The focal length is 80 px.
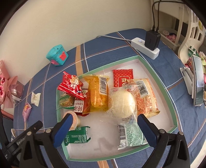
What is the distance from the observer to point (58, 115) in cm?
19.8

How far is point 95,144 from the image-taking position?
16.8 cm

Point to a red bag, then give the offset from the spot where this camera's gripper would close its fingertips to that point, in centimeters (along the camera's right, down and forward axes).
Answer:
(71, 87), offset (-7.9, -4.3, 4.8)

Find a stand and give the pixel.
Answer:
(187,81)

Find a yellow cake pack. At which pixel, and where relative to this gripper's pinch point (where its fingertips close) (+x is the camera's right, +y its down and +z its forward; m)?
(97, 94), offset (-0.015, -0.029, 0.038)

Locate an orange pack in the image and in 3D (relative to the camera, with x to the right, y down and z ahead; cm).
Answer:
(147,98), at (8.9, 1.5, 14.8)

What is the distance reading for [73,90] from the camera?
179 mm

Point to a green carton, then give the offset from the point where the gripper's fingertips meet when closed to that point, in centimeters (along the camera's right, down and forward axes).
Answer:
[76, 135], offset (-7.0, 7.1, 3.2)

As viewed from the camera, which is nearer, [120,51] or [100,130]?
[100,130]

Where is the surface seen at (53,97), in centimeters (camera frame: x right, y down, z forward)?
(-19.6, 2.3, 26.1)

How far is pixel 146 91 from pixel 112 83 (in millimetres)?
103

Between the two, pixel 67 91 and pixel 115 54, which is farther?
pixel 115 54

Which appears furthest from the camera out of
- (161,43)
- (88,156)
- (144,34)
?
(144,34)

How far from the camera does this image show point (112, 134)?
0.171 metres

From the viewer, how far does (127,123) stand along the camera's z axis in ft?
0.489

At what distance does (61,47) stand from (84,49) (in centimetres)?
11.7

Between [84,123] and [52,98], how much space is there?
175mm

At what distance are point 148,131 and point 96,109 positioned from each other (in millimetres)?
120

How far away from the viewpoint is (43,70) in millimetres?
381

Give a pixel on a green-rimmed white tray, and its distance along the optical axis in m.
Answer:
[156, 76], 0.178 m

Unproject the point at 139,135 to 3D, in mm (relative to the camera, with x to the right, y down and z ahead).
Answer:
(72, 92, 132)

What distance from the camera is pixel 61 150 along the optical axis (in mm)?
172

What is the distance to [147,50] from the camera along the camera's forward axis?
22.9 centimetres
